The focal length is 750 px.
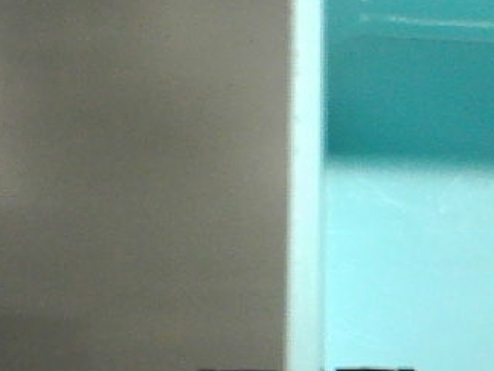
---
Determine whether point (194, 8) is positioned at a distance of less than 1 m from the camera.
no

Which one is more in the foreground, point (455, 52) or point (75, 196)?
point (455, 52)

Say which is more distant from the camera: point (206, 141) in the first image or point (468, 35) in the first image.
point (206, 141) in the first image

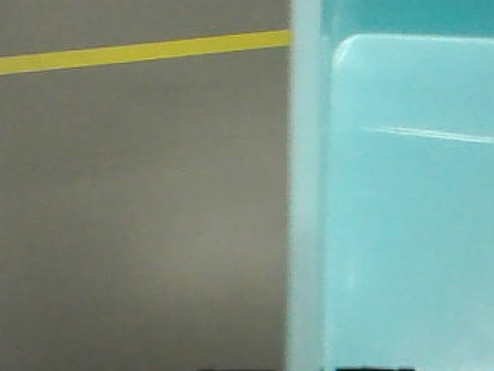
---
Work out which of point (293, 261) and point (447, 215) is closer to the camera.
point (293, 261)

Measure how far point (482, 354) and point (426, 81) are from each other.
0.08 m

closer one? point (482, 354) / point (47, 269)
point (482, 354)

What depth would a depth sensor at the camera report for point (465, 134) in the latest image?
0.21 m

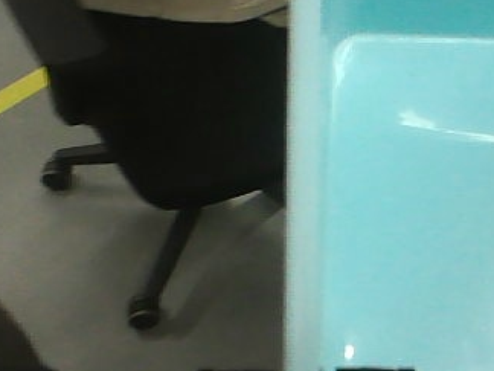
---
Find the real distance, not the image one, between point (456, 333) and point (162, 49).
0.85 m

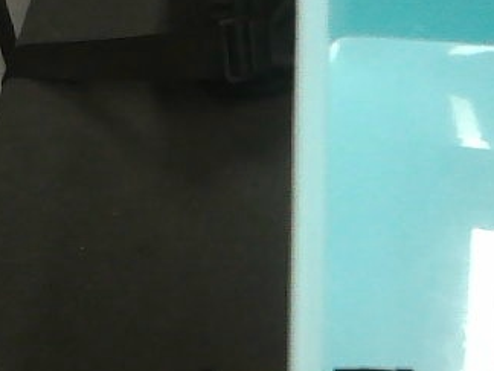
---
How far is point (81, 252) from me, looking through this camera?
0.58 m

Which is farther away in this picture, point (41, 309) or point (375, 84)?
point (41, 309)

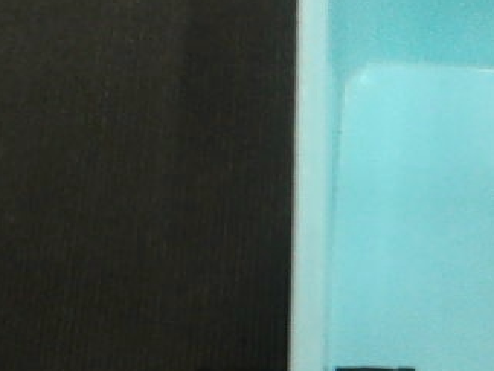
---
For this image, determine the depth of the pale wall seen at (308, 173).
0.10 m

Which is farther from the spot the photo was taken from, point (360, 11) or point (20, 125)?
point (20, 125)

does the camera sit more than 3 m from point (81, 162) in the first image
no

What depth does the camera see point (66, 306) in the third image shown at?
1.45 m

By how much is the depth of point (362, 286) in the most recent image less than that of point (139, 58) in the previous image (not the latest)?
0.49 m

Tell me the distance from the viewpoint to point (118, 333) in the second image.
1.28 m

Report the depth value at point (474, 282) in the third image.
0.21 m

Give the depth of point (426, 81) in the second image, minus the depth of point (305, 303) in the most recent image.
0.12 m

